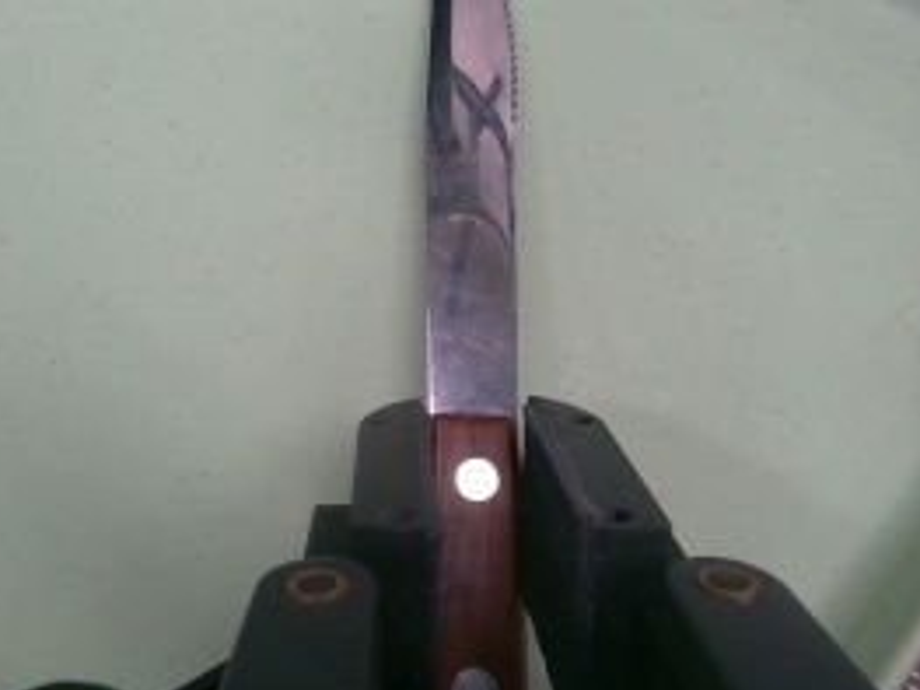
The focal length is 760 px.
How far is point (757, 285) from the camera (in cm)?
12.4
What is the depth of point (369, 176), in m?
0.131
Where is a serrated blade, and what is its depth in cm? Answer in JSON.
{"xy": [470, 82], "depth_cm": 11.1}
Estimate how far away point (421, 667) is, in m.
0.076
